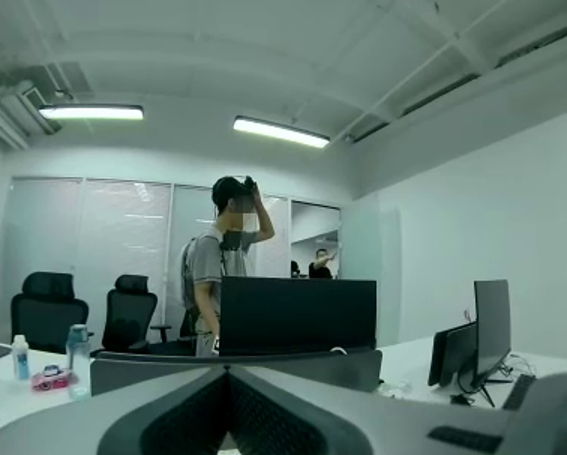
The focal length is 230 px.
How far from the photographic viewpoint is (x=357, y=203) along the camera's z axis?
3290mm

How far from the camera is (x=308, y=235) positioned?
3.412 metres

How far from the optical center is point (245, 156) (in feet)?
10.230

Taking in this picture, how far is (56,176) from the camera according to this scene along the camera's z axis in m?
1.919

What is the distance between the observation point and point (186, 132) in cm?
281.3

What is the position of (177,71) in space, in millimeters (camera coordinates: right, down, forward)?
(-1163, -1969, 2319)

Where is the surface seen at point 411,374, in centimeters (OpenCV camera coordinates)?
(65.7, 66.9, 94.1)

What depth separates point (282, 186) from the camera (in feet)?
10.764

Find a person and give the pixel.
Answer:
(227, 259)

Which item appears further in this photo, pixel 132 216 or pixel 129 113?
pixel 132 216

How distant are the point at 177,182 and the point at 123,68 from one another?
1624mm

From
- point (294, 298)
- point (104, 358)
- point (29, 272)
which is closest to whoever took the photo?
point (104, 358)

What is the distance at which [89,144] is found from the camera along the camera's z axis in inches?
86.55

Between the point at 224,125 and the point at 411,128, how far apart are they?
2.648 metres

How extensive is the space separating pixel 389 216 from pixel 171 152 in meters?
2.944

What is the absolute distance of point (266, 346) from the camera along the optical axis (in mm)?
650

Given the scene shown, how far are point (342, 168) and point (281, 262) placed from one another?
76.03 inches

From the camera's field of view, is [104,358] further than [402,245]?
No
